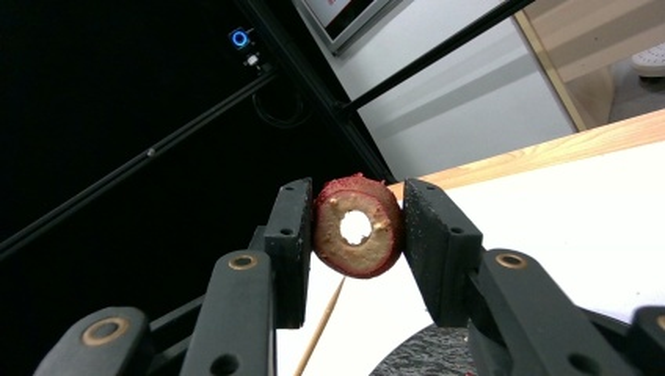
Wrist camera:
[INFO] the red-skinned slice seen at [352, 193] width (real): 26 mm
[INFO] lens-to-red-skinned slice seen at [352, 193] distance: 99 mm
